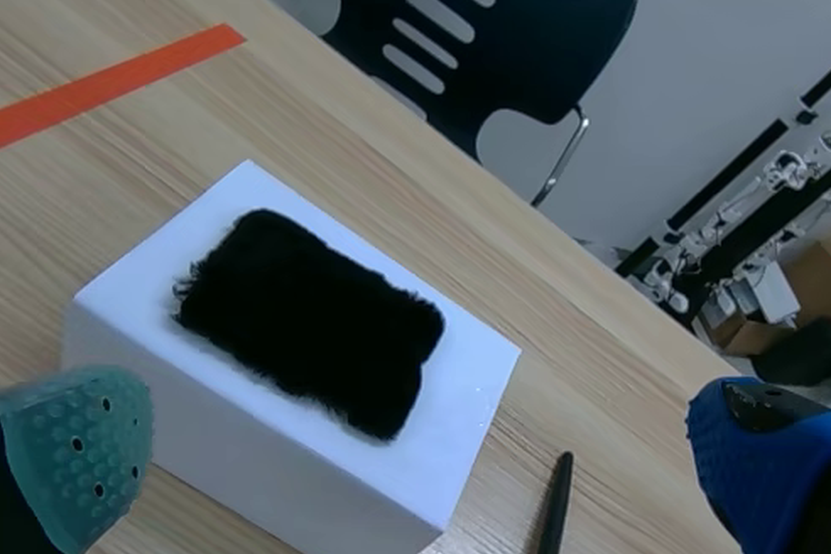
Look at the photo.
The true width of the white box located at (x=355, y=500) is 14.7 cm.
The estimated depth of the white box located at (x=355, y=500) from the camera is 24.2 cm.
